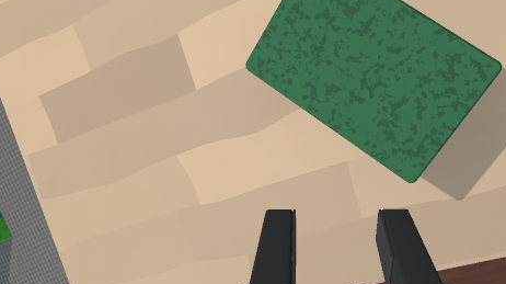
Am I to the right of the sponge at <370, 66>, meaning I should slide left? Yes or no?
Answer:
No.
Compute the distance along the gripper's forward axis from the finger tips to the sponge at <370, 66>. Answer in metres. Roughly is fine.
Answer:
Around 0.10 metres.
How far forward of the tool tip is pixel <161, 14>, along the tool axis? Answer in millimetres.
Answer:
Around 174 millimetres.
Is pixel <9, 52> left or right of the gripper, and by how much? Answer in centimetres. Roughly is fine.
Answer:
22 centimetres left.
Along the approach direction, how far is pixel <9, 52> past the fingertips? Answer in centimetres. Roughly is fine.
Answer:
Around 20 centimetres.
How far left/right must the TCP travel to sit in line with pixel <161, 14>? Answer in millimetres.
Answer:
97 millimetres left.
